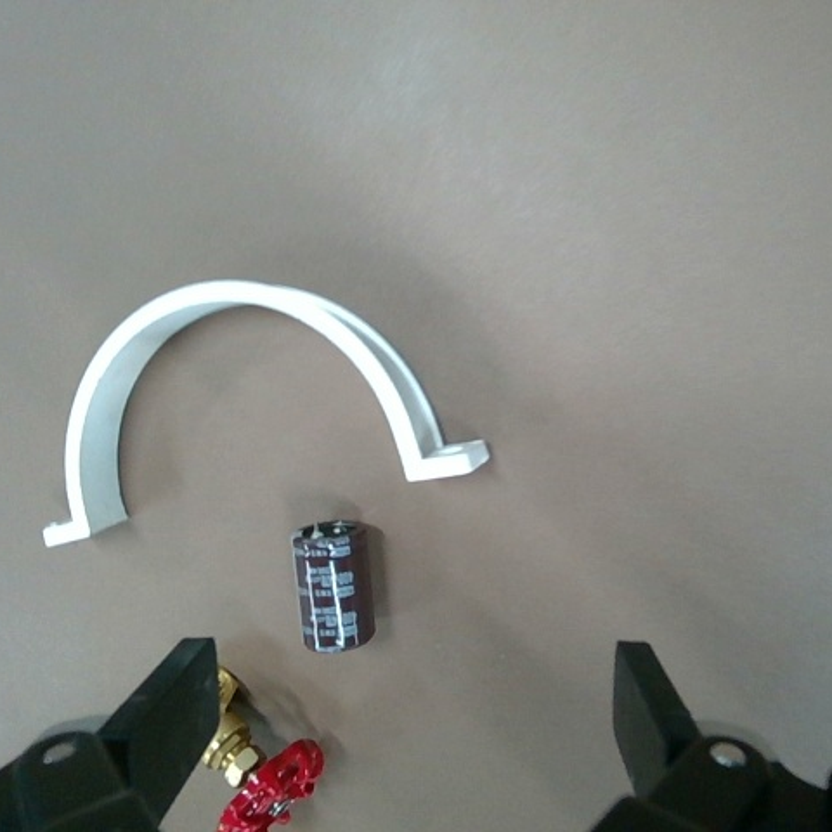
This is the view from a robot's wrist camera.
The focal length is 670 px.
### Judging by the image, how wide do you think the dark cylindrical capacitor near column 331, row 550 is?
2.8 centimeters

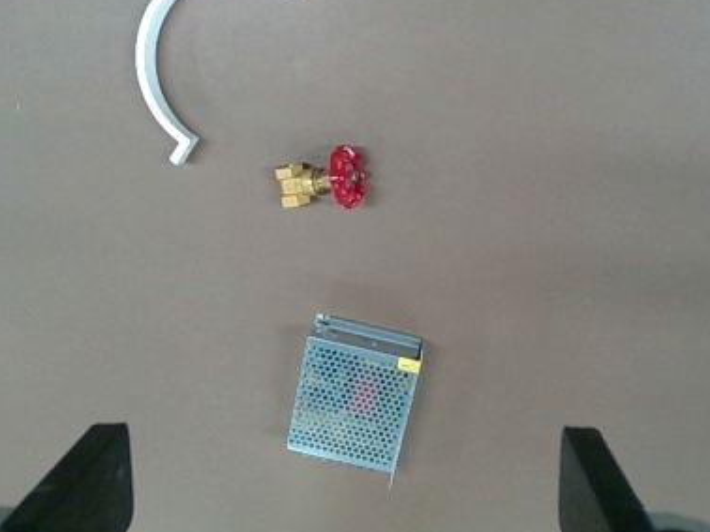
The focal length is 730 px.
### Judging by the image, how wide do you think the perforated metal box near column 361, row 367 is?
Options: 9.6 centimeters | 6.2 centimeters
9.6 centimeters

